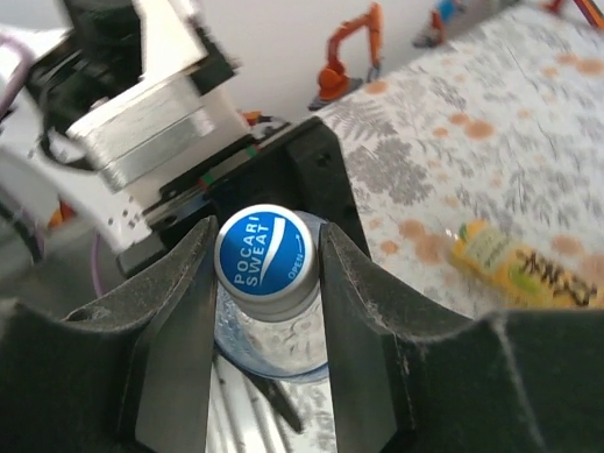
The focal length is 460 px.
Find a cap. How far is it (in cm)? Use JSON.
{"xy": [265, 248], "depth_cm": 12.8}
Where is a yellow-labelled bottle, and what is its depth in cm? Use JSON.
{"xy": [528, 278], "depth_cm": 44.4}
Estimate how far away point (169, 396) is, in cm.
7.2
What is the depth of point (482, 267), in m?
0.477
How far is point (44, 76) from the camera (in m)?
0.298
